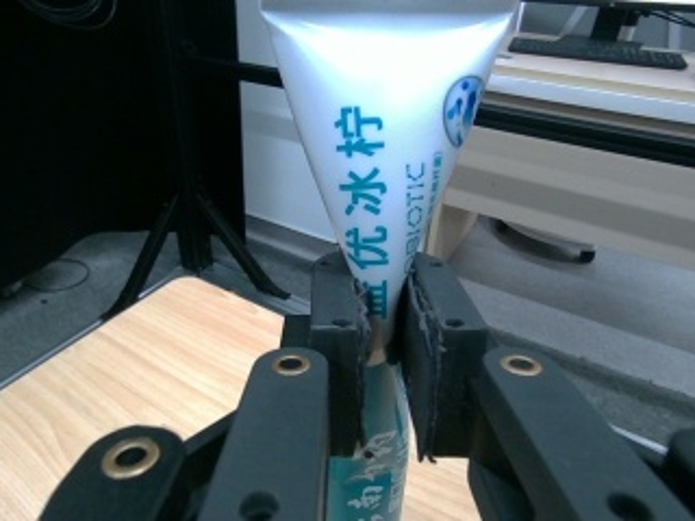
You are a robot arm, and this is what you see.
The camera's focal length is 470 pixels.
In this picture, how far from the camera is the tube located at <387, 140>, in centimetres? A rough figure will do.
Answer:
8 centimetres
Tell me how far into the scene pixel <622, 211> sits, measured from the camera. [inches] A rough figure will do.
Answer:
47 inches
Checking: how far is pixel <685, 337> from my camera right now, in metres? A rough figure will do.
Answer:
1.45 metres
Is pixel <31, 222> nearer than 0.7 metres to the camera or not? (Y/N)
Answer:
N
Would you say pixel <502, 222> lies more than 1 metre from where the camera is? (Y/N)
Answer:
Y
